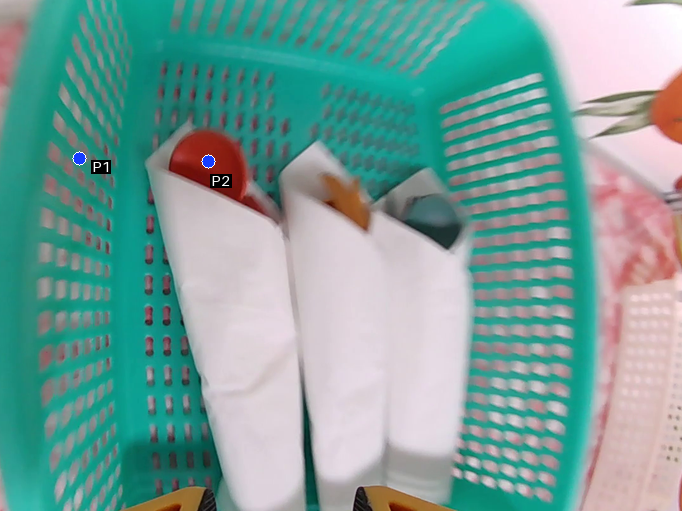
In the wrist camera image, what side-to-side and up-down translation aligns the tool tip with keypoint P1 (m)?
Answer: 0.067 left / 0.064 up
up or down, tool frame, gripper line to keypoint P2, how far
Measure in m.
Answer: 0.051 up
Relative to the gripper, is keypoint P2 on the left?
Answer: yes
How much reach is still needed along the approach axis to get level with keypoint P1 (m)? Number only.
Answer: 0.089
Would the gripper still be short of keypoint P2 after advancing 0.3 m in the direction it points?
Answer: no
